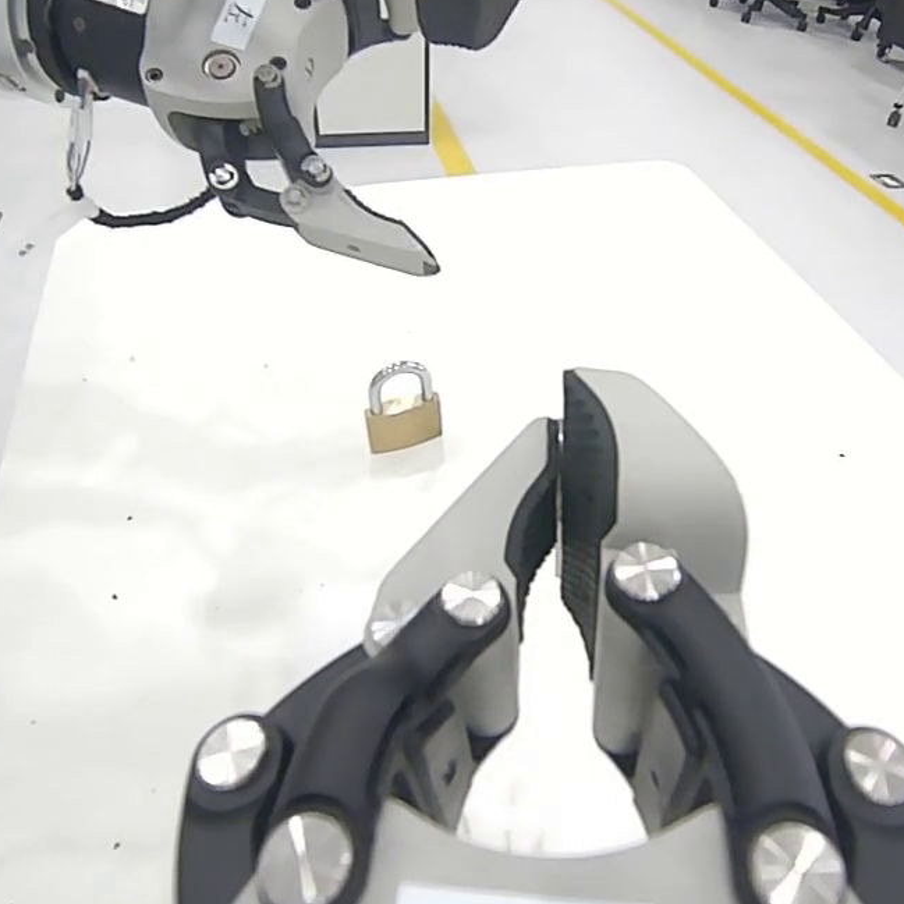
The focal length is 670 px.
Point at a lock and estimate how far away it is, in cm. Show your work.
Pixel: (403, 404)
Edges: (395, 364), (407, 447)
Span in the image = √((407 − 395)² + (447 − 364)²) = 84 px
Real span ≈ 5.0 cm
Distance = focal length × real span ÷ span in the image = 670 × 5.0 ÷ 84 = 39.9 cm
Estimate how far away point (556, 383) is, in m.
0.455
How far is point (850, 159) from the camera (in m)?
2.576
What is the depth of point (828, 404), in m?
0.456
